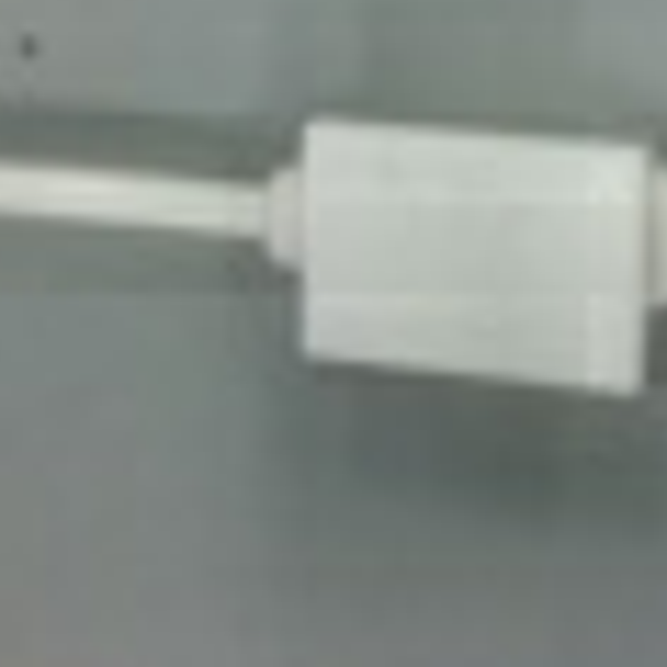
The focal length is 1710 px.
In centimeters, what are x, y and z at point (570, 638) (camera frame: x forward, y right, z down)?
(24.8, 3.5, 4.5)

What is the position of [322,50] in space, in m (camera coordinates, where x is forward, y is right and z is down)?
(0.230, -0.001, -0.038)

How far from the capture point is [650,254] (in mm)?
209

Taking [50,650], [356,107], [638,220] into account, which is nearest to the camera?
[638,220]

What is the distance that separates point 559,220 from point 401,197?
20mm

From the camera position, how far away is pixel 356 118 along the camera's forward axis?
0.23 m

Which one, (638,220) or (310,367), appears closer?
(638,220)

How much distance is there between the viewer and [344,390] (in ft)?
0.80

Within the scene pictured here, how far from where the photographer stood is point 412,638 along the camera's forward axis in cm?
25.2

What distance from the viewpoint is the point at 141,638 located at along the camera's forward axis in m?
0.26

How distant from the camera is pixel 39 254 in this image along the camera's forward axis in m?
0.24

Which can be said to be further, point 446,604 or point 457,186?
point 446,604

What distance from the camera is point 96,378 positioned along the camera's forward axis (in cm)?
24.9

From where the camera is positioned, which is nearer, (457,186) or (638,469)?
(457,186)

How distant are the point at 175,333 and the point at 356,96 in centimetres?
4.3

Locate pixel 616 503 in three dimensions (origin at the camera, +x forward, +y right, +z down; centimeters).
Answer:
(24.2, 4.0, 2.4)

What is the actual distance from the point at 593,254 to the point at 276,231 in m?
0.04

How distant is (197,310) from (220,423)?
1.7 centimetres

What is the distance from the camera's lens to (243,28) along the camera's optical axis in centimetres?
23.1

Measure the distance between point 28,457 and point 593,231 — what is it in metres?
0.09

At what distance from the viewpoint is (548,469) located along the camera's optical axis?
242mm

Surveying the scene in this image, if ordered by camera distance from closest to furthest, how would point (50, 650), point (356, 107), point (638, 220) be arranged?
point (638, 220) → point (356, 107) → point (50, 650)

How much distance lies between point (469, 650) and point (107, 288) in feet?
0.24
